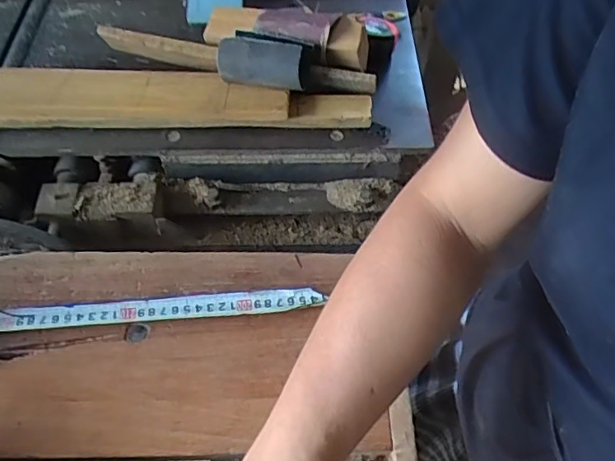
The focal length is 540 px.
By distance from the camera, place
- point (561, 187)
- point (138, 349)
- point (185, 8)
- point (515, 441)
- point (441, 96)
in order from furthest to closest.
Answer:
point (441, 96) → point (185, 8) → point (138, 349) → point (515, 441) → point (561, 187)

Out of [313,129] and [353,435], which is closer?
[353,435]

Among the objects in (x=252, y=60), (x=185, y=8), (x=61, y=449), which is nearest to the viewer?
(x=61, y=449)

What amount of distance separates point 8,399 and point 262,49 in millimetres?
439

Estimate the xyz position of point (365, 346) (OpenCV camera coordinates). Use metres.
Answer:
(0.031, 0.061, 0.284)

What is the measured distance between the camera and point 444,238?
299 millimetres

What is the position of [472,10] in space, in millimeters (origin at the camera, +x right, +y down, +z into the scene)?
(79, -105, 256)

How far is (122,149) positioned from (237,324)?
309mm

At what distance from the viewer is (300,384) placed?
293 millimetres

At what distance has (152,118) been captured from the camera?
645 millimetres

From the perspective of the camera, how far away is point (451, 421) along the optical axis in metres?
0.50

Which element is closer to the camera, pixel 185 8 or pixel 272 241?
pixel 272 241

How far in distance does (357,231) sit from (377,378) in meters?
0.41

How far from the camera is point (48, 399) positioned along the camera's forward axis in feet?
1.40

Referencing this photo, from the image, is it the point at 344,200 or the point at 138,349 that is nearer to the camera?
the point at 138,349

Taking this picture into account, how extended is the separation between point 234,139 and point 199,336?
0.28 m

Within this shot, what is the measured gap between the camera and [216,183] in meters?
0.68

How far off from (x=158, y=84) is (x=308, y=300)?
356mm

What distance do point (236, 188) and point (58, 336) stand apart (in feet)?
0.97

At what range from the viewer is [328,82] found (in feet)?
2.21

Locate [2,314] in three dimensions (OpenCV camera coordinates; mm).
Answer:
(-257, 71, 462)

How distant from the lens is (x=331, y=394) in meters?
0.28

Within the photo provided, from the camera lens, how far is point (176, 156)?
0.66 metres
